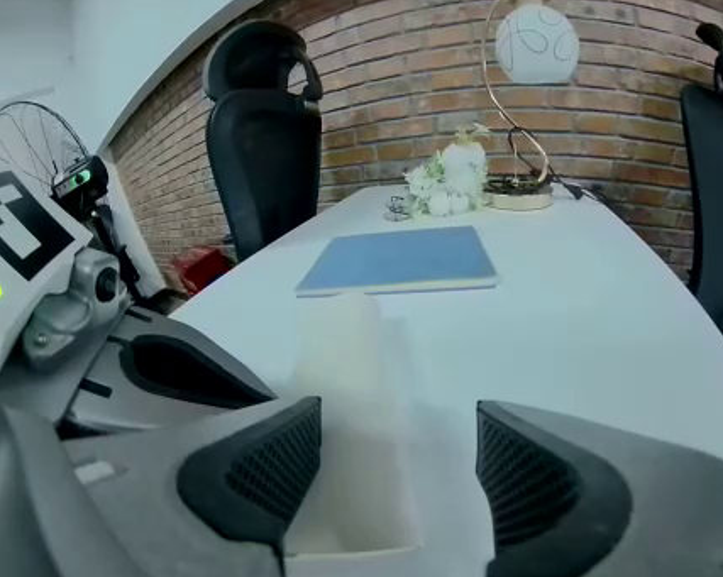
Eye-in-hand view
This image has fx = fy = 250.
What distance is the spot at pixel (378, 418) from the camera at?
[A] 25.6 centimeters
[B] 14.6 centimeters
B

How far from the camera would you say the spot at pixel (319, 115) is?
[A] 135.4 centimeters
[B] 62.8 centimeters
B

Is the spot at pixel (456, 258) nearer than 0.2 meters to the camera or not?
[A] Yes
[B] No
B

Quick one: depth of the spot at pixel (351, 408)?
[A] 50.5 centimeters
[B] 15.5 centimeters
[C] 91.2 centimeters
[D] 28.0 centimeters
B

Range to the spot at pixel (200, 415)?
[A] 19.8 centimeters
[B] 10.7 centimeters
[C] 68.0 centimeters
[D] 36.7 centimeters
B

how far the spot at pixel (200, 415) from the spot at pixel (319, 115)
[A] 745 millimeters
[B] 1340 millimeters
A

